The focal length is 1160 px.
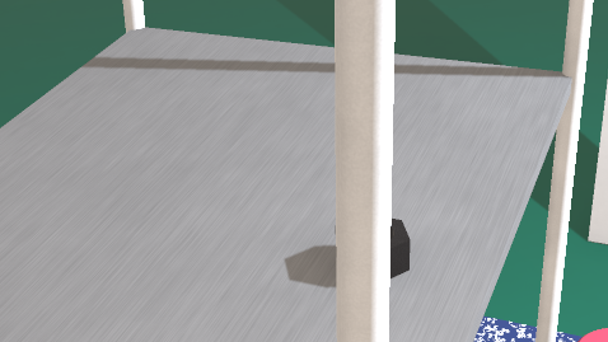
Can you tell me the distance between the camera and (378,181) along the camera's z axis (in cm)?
28.7

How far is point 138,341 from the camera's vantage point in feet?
1.632

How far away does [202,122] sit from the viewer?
27.36 inches

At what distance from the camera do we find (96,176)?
636 millimetres

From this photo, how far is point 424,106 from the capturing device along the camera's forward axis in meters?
0.709

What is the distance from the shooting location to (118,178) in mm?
633

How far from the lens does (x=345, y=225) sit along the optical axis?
294 mm
